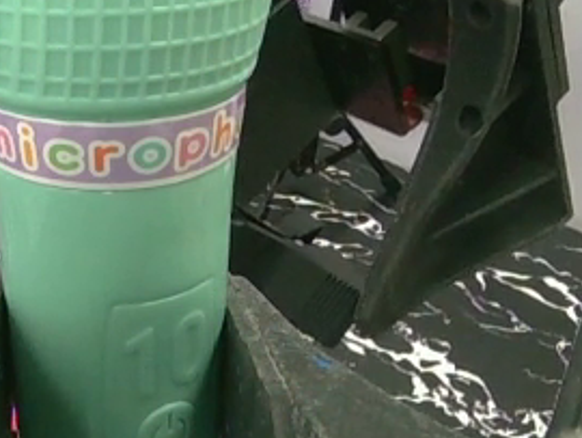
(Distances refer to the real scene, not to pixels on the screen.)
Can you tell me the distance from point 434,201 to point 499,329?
18.27 inches

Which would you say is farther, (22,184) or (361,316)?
(361,316)

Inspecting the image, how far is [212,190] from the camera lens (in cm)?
11.0

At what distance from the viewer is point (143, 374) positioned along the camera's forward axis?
0.375 feet

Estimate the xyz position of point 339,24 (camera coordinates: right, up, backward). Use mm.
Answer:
(18, 74, -330)

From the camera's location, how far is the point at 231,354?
11.9 cm

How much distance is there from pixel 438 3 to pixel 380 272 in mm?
87

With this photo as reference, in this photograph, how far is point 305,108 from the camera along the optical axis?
0.360 meters

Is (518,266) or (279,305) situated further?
(518,266)

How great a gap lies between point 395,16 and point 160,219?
0.754ft

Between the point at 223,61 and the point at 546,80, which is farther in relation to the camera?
the point at 546,80

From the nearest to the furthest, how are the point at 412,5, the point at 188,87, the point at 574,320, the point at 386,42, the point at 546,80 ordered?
the point at 188,87 → the point at 546,80 → the point at 412,5 → the point at 386,42 → the point at 574,320

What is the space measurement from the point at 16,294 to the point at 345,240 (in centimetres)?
66.1

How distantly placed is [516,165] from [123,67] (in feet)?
0.715

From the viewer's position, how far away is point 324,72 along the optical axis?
357mm

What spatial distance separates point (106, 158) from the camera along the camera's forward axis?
98 millimetres

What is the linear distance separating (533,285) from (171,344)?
68.7 cm

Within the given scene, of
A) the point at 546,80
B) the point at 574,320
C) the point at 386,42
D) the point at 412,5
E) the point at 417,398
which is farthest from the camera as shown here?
the point at 574,320

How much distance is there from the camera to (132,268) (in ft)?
0.349

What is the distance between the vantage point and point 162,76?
3.72 inches

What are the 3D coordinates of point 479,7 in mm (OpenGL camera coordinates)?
(51, 59, -246)

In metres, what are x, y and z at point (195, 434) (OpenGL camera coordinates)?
(-0.014, -0.032, -0.126)

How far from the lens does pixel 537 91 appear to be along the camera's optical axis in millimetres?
263
